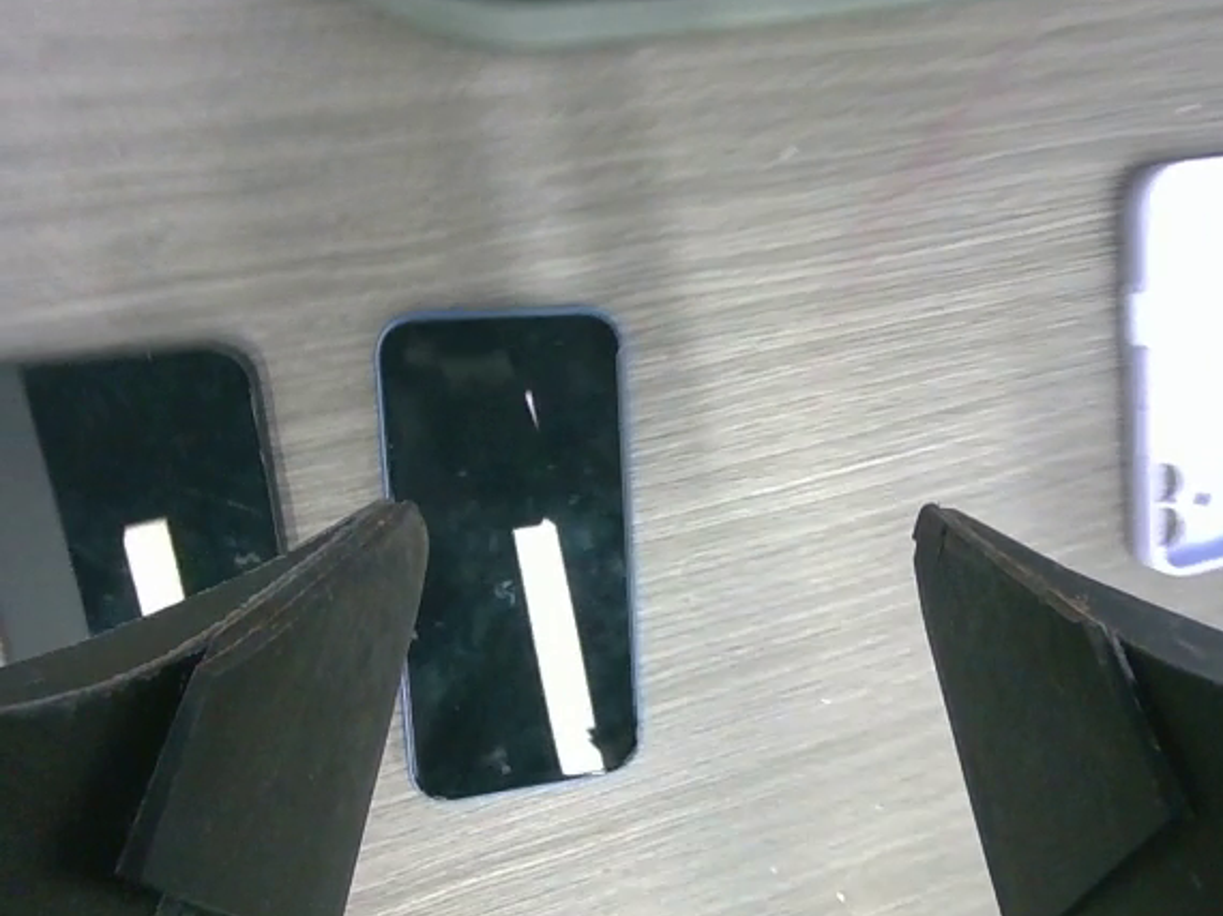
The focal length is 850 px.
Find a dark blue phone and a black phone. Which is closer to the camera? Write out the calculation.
Dark blue phone: pixel (511, 543), depth ≈ 25.5 cm
Black phone: pixel (151, 479), depth ≈ 22.4 cm
Comparison: 22.4 < 25.5
Answer: black phone
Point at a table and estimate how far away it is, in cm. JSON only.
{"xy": [859, 179], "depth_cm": 27.0}
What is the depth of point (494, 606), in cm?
25.6
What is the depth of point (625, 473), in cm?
26.2
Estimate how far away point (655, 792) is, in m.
0.281
